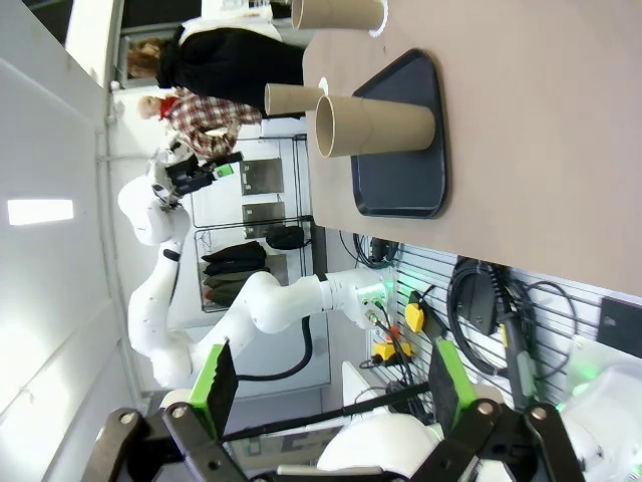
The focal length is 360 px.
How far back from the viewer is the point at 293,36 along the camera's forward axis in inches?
70.54

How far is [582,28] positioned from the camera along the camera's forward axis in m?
0.223

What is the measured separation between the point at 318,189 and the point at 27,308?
226.8 centimetres

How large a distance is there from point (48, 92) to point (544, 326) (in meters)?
3.445

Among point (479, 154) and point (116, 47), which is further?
point (116, 47)

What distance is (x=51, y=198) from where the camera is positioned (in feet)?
7.951

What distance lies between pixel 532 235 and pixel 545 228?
0.021 meters

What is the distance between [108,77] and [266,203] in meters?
2.669

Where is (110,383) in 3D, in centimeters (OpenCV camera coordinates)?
(-226.4, 141.7, 326.2)

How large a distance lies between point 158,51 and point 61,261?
1967 mm

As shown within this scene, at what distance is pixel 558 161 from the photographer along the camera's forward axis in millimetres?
295

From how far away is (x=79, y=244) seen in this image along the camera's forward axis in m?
2.990

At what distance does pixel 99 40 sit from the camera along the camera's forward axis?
331.6 cm

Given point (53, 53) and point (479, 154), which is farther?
point (53, 53)

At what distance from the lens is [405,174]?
1.937 feet

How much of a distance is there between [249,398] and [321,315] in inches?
55.04

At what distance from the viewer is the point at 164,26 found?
393.2cm

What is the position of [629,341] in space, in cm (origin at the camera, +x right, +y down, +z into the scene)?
(37.5, 11.1, 31.7)

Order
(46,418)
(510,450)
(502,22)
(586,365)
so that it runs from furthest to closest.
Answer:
(46,418) > (586,365) > (502,22) > (510,450)

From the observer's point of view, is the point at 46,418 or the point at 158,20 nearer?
the point at 46,418

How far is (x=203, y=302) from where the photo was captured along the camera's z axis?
421.5 centimetres

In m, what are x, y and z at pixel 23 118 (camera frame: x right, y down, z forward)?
(-2.171, -0.958, 1.868)

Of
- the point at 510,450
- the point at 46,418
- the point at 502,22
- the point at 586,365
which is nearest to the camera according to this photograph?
the point at 510,450
